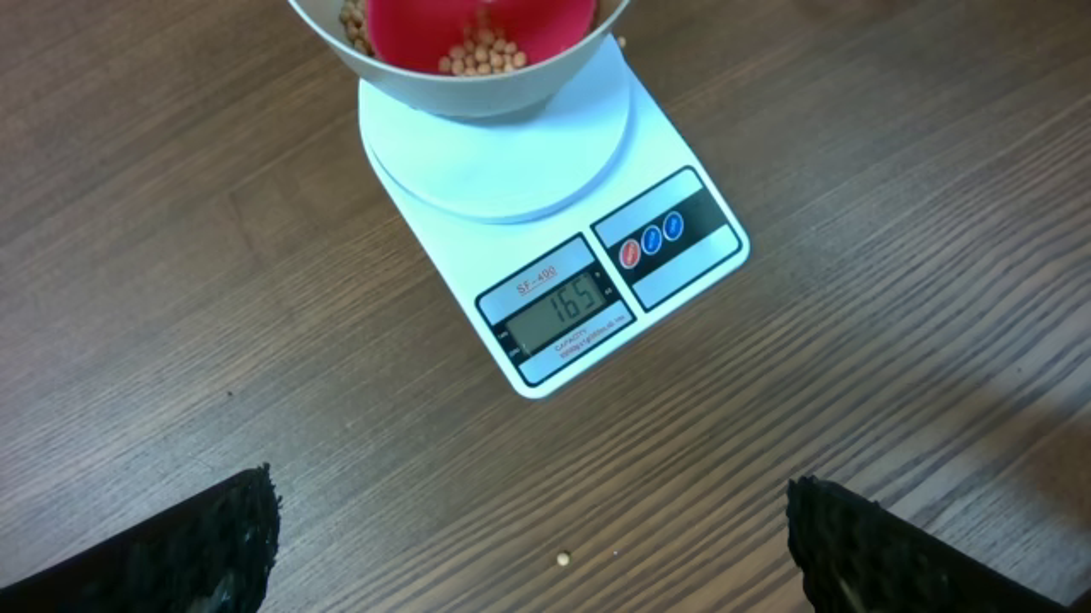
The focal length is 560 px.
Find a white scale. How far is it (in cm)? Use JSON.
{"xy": [573, 222], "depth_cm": 29.4}
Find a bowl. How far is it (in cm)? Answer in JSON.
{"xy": [456, 96], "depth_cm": 21.8}
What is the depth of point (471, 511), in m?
0.29
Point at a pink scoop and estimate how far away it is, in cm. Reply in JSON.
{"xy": [415, 26], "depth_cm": 26.0}
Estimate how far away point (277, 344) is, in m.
0.30
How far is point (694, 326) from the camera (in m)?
0.31
